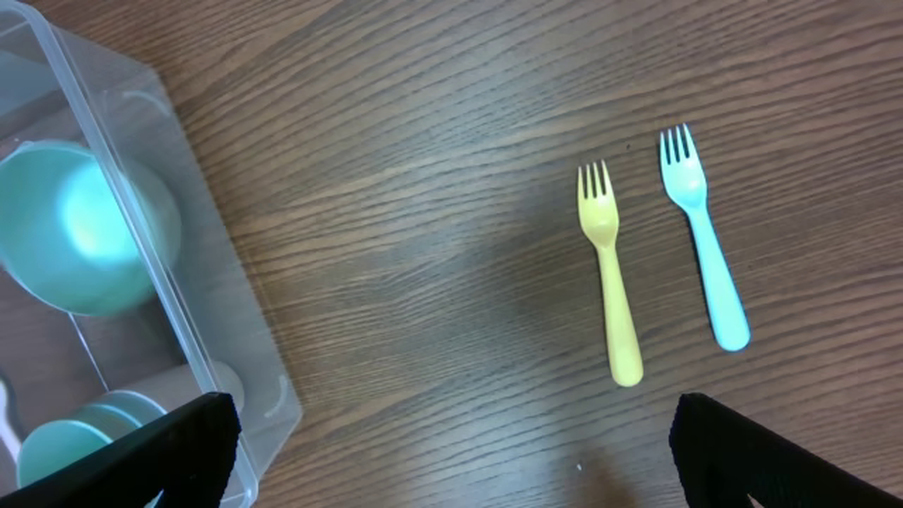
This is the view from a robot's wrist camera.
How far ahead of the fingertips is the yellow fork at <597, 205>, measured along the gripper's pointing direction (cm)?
~22.3 centimeters
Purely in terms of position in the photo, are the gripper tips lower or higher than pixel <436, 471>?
higher
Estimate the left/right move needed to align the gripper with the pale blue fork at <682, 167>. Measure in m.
right 0.152 meters
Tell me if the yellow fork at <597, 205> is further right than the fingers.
yep
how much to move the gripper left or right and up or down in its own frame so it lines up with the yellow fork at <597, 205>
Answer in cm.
right 10.0 centimeters and down 2.8 centimeters
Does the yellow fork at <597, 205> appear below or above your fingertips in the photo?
above
